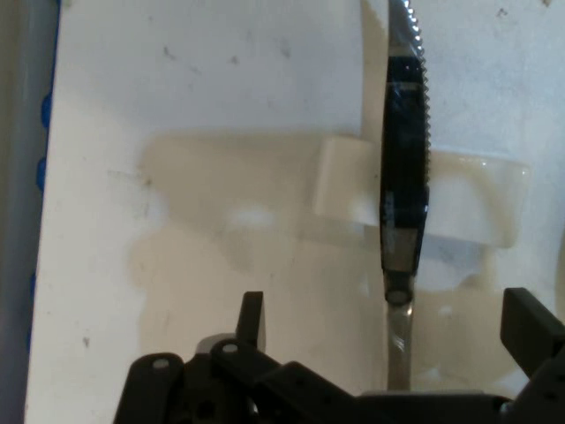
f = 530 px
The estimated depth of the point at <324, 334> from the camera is 228 mm.
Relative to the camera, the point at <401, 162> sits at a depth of 192 mm.
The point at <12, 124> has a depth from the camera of 458 mm.
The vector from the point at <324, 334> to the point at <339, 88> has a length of 102 mm.
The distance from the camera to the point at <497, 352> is 218 mm.
